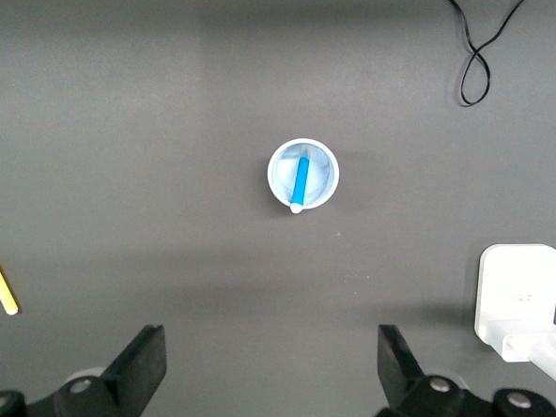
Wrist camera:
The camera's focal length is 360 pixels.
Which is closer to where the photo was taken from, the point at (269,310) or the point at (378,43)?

the point at (378,43)

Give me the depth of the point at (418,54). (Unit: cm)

51.8 centimeters

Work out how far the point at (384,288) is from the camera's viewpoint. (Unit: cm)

58.6 centimeters

